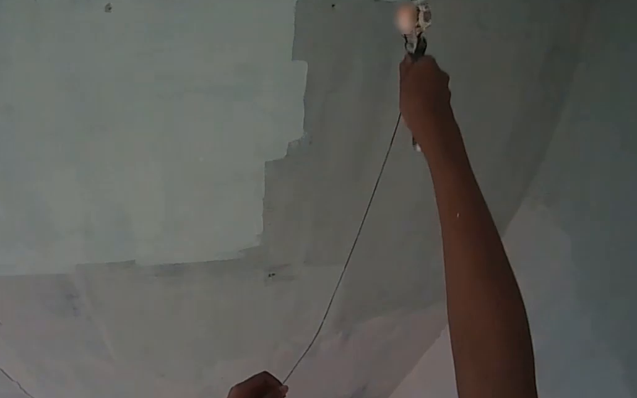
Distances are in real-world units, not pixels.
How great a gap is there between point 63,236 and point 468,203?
62.0cm

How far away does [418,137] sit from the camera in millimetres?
403

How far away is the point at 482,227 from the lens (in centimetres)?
34.9

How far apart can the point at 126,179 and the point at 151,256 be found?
18.9 cm

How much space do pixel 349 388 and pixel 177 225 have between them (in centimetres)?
117.6

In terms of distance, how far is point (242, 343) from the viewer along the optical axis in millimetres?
932

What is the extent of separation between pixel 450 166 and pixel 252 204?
15.60 inches

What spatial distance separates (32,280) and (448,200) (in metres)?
0.737

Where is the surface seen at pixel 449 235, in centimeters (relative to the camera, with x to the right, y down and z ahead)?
(13.1, 3.3, 35.7)

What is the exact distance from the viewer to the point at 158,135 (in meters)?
0.515

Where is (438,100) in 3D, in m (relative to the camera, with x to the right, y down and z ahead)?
(0.142, -0.111, 0.413)

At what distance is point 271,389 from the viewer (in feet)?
1.567

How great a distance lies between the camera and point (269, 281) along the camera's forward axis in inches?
32.36

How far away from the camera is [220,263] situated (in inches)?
29.27

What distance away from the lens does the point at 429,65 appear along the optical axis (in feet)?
1.434

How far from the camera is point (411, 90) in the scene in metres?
0.429

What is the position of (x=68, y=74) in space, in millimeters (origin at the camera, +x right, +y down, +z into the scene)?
(-322, -174, 405)

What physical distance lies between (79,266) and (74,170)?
0.749 feet
